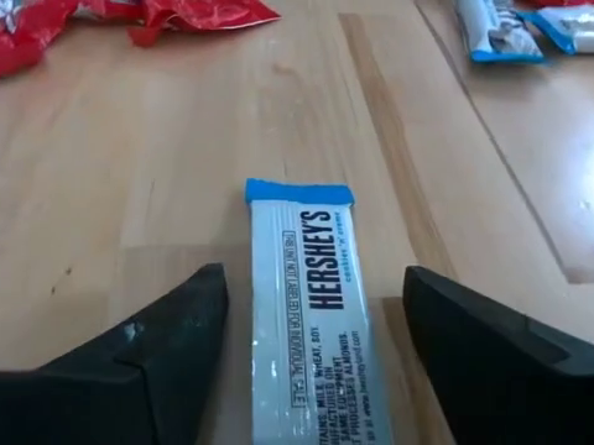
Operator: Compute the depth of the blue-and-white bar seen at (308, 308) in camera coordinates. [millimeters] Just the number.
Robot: 106
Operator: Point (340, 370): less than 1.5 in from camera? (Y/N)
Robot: N
